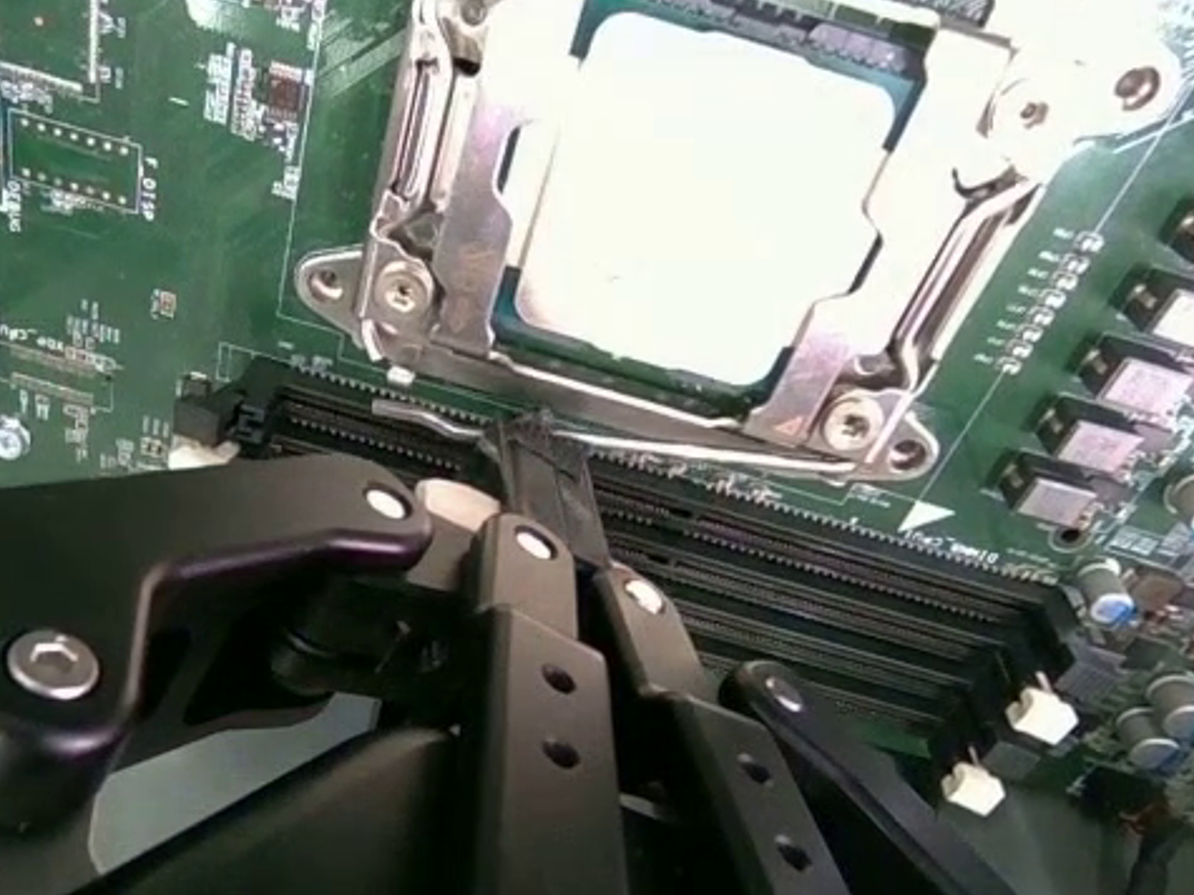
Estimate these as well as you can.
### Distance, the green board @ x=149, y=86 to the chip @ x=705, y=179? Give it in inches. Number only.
3.1

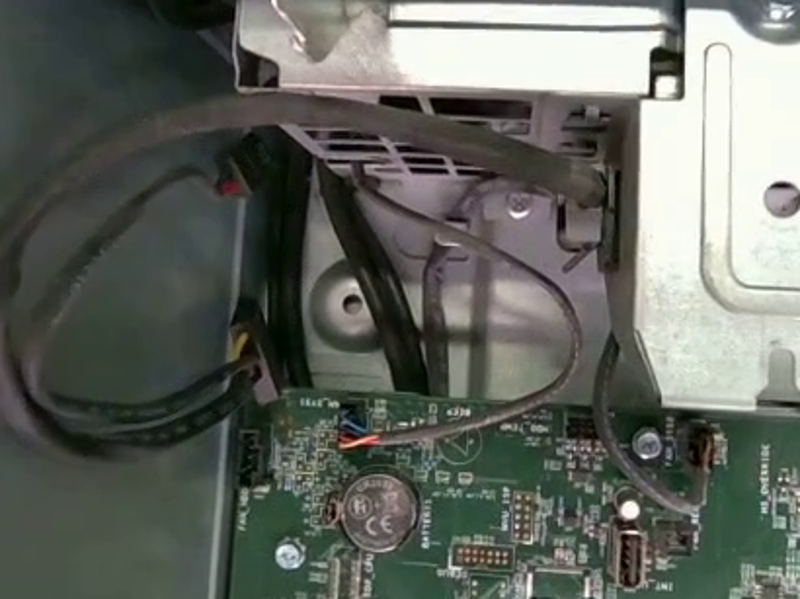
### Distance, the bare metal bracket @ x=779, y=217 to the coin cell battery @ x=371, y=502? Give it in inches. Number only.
5.0

